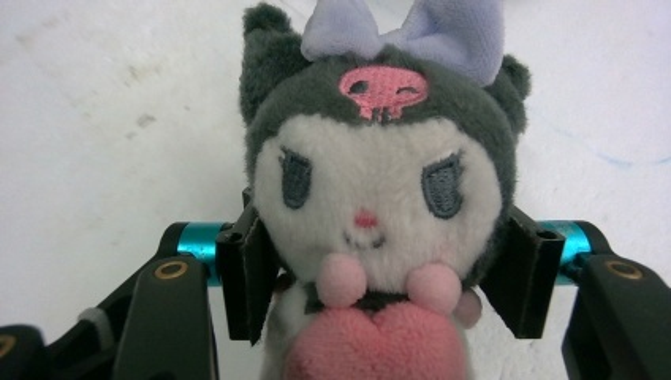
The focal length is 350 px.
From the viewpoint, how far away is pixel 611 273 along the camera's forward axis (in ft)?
0.199

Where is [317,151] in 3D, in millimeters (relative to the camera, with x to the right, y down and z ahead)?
(-3, -7, 64)

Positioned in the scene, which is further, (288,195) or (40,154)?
(40,154)

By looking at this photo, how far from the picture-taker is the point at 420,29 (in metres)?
0.075

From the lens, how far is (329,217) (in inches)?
2.53

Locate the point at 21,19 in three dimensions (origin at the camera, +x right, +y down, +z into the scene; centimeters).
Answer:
(-18.0, -9.7, 19.7)

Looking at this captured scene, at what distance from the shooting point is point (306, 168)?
0.213 ft

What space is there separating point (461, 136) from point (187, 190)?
12.7 centimetres

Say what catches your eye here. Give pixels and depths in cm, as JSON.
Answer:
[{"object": "small plush doll", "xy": [377, 197], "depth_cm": 6.3}]

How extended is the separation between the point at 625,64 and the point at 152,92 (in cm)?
23.8

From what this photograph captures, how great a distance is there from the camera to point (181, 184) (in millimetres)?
155

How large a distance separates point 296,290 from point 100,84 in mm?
173

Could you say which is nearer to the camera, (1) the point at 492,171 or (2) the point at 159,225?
(1) the point at 492,171

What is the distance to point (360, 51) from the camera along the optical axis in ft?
0.240

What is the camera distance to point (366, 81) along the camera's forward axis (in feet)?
0.228

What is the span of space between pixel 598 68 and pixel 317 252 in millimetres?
184

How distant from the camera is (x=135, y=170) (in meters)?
0.158

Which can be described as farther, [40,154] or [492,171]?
[40,154]
